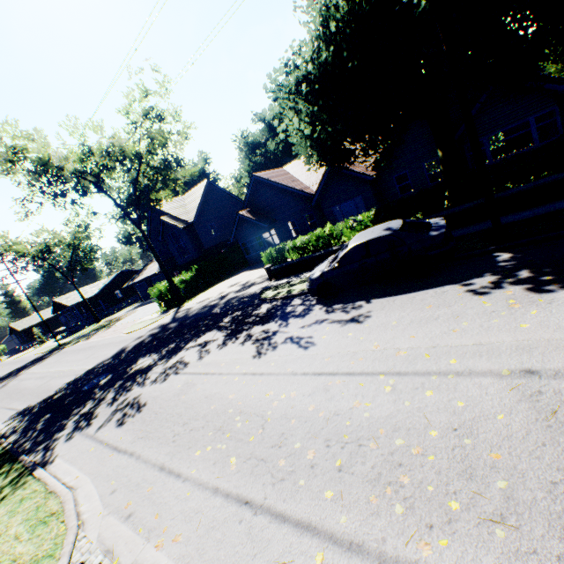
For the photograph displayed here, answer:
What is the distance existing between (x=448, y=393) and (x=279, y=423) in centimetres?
280

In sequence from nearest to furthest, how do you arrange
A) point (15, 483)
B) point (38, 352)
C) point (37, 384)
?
point (15, 483)
point (37, 384)
point (38, 352)

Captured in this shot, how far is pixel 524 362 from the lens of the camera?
13.3 feet

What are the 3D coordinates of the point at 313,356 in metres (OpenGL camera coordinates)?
(0.75, -1.78, -6.75)

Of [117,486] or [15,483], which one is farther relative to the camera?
[15,483]

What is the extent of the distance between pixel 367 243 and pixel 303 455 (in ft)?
20.9

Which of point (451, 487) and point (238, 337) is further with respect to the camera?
point (238, 337)

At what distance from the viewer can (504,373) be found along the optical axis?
13.2 feet

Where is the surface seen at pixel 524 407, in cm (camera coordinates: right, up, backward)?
(297, -153, -345)

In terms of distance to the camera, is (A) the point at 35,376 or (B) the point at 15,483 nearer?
(B) the point at 15,483

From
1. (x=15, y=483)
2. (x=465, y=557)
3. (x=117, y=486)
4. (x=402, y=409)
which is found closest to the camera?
(x=465, y=557)

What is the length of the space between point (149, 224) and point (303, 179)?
21767 mm

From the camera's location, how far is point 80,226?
43.8m

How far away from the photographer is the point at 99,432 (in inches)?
313

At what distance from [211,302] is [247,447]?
1487 centimetres

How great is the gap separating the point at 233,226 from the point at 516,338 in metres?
25.5

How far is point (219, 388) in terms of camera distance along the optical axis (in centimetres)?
727

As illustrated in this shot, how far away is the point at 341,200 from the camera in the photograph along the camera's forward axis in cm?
2192

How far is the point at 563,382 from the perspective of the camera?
3539 millimetres

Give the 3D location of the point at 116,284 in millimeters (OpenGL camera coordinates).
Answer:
(-32446, -433, -55375)

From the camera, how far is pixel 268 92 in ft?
38.7

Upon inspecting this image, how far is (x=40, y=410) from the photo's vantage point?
12.7 metres

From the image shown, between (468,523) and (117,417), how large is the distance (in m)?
8.91
